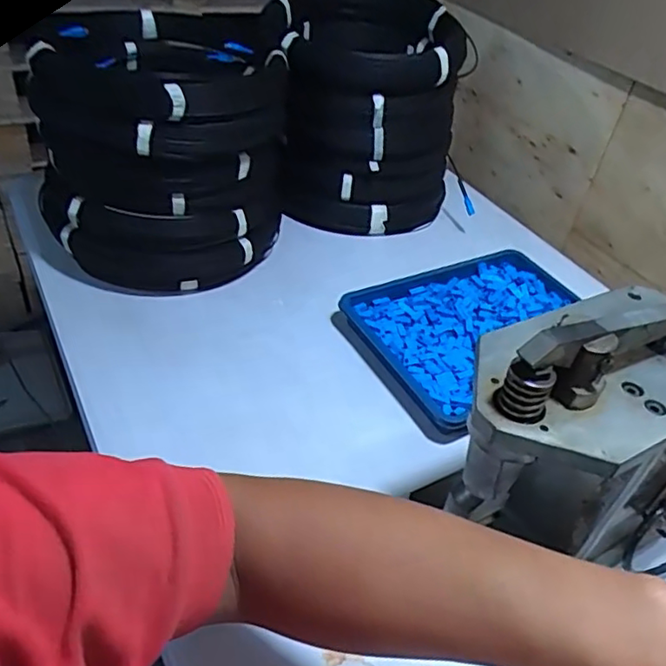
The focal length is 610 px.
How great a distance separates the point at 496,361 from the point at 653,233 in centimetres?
66.4

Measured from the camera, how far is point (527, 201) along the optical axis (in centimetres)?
110.5

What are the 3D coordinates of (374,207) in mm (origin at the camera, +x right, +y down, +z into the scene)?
(62, -186, 900)

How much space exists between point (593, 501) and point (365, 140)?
1.823ft

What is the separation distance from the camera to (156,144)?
0.629 m

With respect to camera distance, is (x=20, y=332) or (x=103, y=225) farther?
(x=20, y=332)

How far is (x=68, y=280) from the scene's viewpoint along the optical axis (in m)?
0.770

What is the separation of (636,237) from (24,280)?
145.1 cm

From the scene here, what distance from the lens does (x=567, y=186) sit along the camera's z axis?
104.3cm

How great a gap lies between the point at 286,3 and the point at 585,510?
2.574 feet

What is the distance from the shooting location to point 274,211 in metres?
0.888

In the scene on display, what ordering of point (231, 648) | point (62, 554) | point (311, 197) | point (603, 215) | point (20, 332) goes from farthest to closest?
1. point (20, 332)
2. point (603, 215)
3. point (311, 197)
4. point (231, 648)
5. point (62, 554)

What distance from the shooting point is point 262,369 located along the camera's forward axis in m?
0.703

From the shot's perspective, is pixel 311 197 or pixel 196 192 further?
pixel 311 197

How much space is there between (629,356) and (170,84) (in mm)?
479

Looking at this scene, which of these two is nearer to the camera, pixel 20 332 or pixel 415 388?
pixel 415 388

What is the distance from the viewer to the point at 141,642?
0.289 meters

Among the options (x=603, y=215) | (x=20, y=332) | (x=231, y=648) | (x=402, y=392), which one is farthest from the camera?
(x=20, y=332)

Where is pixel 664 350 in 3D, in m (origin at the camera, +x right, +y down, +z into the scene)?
(0.257, 0.013, 0.463)

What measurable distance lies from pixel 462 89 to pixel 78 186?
790mm

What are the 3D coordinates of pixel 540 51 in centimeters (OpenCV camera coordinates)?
(34.0, -46.1, 99.4)

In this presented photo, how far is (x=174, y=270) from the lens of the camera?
0.745 metres

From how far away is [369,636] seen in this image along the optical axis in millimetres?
310
